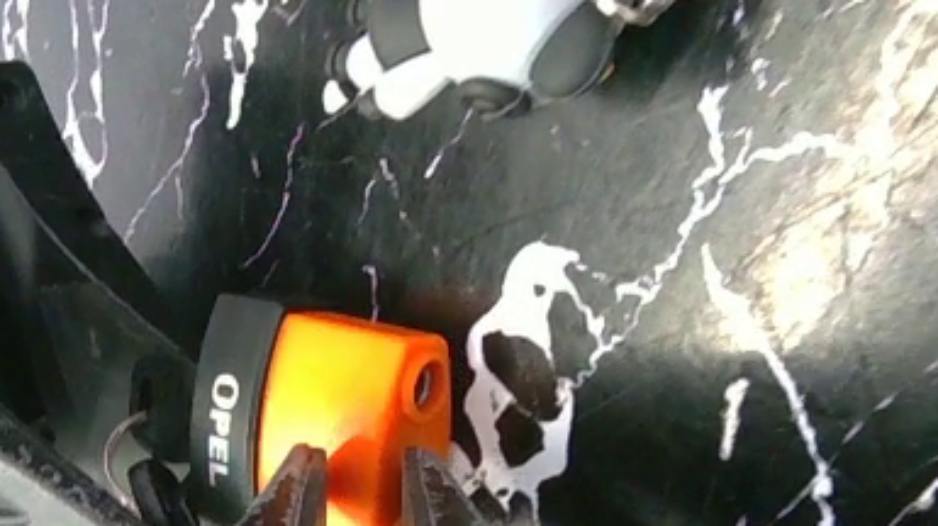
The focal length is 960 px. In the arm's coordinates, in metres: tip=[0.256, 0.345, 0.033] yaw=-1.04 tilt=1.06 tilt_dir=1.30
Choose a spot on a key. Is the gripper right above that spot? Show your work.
Key: pixel (330, 410)
Spot straight below the gripper: (363, 458)
Offset right in the image ≈ -0.005 m
Offset up in the image ≈ 0.007 m
Image right, in the arm's axes = (cos(yaw), sin(yaw)) = (cos(-1.04), sin(-1.04)) = (0.506, -0.862)
Image up, in the arm's axes = (-sin(yaw), cos(yaw)) = (0.862, 0.506)
Move = offset right · image right + offset up · image up = -0.005 · (0.506, -0.862) + 0.007 · (0.862, 0.506) = (0.004, 0.008) m
Goal = tip + move = (0.256, 0.345) + (0.004, 0.008) = (0.260, 0.353) m
Length of the move = √(0.004² + 0.008²) = 0.009 m
Lined up (within 0.02 m)? 0.009 < 0.02, so yes
